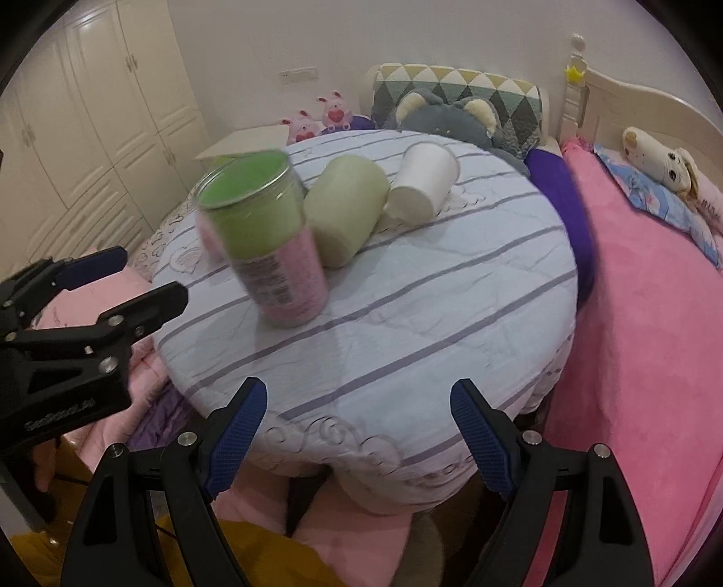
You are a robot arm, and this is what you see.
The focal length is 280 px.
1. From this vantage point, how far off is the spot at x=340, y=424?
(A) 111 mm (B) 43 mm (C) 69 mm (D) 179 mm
(D)
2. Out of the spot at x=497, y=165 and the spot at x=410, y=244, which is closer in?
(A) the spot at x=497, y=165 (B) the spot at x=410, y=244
(B)
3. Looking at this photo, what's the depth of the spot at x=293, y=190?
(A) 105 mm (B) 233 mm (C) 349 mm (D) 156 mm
(D)
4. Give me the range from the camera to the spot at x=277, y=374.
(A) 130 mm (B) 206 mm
(B)
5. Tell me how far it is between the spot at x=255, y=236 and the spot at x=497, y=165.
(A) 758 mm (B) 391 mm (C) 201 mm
(B)
